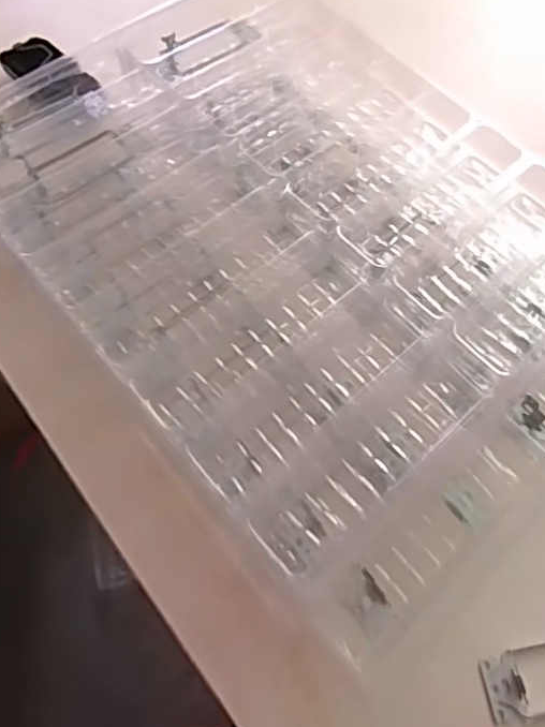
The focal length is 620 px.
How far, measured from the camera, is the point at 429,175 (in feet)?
1.53

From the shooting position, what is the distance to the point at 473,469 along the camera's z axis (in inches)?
15.87

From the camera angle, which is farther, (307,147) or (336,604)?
(307,147)

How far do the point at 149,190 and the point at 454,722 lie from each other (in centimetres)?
40.0

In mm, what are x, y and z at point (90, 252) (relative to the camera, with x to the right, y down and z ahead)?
(-129, -82, 448)

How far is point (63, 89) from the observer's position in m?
0.49

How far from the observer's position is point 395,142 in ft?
1.57

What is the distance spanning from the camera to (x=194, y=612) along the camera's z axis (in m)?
0.40

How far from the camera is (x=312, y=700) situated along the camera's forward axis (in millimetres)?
386

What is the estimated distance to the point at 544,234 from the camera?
43.6 centimetres

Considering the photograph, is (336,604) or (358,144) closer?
(336,604)

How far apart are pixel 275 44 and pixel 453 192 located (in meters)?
0.21

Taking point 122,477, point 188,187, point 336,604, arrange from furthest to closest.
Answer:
point 188,187
point 122,477
point 336,604

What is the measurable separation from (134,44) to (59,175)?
0.439ft

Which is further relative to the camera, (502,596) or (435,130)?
(435,130)

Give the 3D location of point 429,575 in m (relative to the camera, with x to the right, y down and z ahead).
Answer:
(0.095, 0.124, 0.377)

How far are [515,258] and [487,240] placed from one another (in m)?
0.03

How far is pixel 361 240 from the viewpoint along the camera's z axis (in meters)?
0.44

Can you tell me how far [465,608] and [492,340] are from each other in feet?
0.55

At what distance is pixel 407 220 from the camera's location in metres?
0.45

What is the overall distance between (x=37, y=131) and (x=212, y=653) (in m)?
0.39

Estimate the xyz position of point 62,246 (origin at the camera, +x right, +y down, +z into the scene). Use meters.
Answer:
(-0.146, -0.085, 0.438)

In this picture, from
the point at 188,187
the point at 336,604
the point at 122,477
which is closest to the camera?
the point at 336,604
